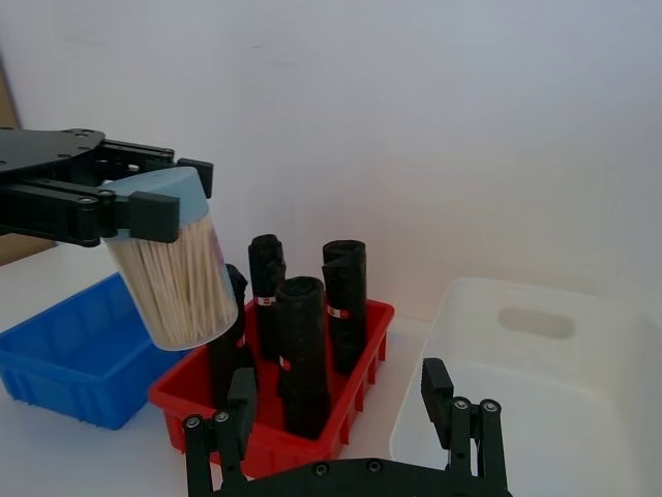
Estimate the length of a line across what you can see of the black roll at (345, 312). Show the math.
Physical size ≈ 15.7 cm
Edges: (344, 240), (346, 374)
Size in the image = √((346 − 344)² + (374 − 240)²) = 134 px
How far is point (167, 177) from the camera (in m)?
0.182
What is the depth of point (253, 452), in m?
0.348
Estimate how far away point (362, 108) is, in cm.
52.1
